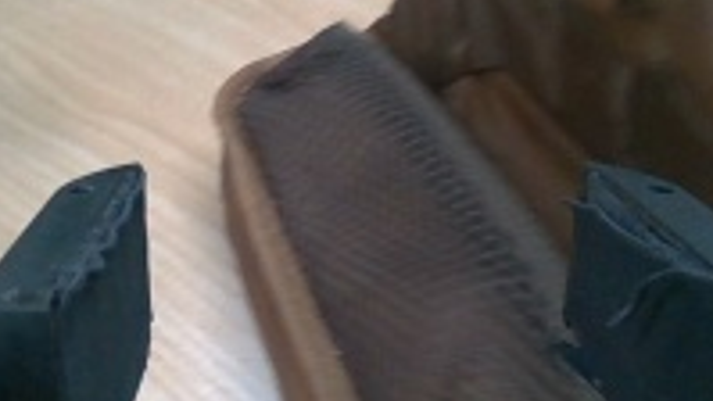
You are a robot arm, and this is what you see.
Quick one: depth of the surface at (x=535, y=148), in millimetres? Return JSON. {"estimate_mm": 259}
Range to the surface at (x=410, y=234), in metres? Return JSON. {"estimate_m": 0.181}
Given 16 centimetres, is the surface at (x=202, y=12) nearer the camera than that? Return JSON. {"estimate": false}
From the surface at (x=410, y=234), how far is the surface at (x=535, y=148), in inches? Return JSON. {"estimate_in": 3.7}
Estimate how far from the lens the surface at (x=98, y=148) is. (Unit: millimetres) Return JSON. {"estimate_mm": 312}
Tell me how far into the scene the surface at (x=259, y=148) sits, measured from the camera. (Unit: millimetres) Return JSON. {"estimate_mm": 231}
